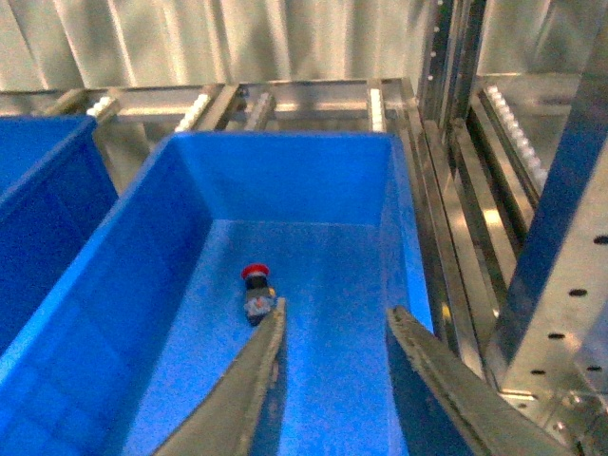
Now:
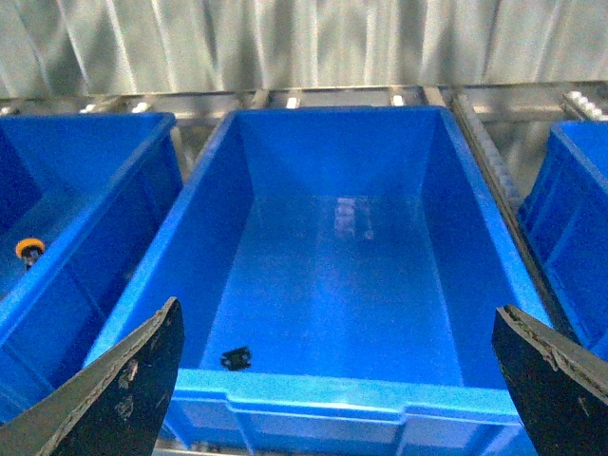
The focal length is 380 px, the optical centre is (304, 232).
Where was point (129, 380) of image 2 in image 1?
on the gripper
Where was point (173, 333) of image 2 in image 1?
on the gripper
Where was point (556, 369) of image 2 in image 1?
on the gripper
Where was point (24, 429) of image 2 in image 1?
on the gripper
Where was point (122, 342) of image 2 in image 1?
on the gripper
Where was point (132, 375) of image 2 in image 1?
on the gripper
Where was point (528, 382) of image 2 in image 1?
on the gripper
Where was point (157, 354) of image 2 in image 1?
on the gripper
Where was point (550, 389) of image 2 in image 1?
on the gripper
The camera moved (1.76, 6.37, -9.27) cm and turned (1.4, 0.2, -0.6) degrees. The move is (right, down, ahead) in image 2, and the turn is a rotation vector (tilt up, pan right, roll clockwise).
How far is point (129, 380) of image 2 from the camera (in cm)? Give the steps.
Match in image 1: it moves with the camera, so can't triangulate
Estimated depth ≈ 7.5 cm
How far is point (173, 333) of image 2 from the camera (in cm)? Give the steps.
Match in image 1: it moves with the camera, so can't triangulate
Estimated depth ≈ 9.4 cm
